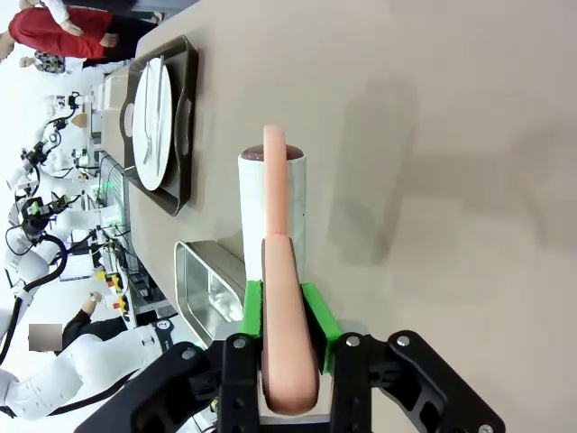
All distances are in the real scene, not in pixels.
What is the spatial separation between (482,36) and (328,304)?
256 mm

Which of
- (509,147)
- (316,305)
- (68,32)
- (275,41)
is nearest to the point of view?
(316,305)

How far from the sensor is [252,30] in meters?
0.332

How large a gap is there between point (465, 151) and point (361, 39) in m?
0.124

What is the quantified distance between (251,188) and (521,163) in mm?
164

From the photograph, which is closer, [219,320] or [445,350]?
[445,350]

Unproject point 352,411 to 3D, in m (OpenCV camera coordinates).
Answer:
(0.017, 0.051, 0.077)

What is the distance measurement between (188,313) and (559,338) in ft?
1.478

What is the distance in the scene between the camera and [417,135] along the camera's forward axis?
0.688 feet

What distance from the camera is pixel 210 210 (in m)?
0.456

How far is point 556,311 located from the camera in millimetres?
146

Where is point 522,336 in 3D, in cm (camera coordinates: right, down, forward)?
(15.1, 7.4, 16.4)

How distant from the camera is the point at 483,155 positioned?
0.577ft

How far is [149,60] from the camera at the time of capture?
0.559 metres

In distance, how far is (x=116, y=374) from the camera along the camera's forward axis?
692 millimetres

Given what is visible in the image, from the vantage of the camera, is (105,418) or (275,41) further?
(275,41)

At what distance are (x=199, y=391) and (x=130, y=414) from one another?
0.094ft

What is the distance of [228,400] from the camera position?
79mm

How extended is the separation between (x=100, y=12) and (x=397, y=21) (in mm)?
1864

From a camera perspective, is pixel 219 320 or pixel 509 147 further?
pixel 219 320

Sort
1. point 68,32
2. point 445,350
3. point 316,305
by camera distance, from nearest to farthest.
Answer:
point 316,305, point 445,350, point 68,32

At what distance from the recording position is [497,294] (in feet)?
0.583

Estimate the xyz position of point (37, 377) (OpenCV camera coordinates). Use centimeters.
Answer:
(-65.3, 40.0, 58.6)
